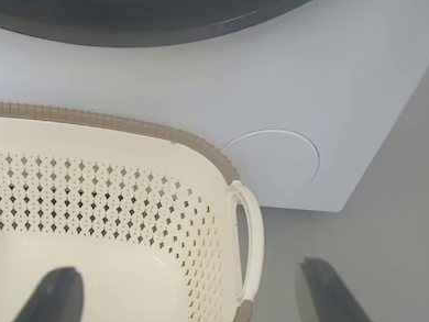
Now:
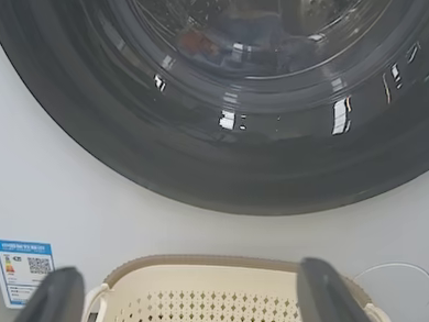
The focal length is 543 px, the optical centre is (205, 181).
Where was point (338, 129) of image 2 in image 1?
out of view
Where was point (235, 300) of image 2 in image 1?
[70, 167]
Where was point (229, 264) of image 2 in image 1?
[59, 120]
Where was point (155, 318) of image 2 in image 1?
out of view
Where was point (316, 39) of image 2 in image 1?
out of view
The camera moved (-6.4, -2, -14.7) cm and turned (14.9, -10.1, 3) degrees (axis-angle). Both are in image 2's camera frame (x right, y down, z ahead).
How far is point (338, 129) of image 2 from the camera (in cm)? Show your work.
In image 1: out of view, so can't triangulate
Depth by eye ≈ 48.2 cm
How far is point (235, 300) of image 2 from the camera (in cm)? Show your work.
In image 1: (70, 167)
Lens distortion: small
With the camera's turn undone = (70, 167) rotated by (-14.9, 10.1, -3) degrees = (170, 314)
Parallax in x = 170 - 235 = -65 px
Pixels from centre = 170 - 205 = -35 px
Depth = (focal length * move right - pixels from centre * move ahead) / parallax = (543 * (-6.4) - (-35) * (-14.7)) / (-65) = (-3475.2 - 514.5) / (-65) = -3989.7 / (-65) = 61.4 cm
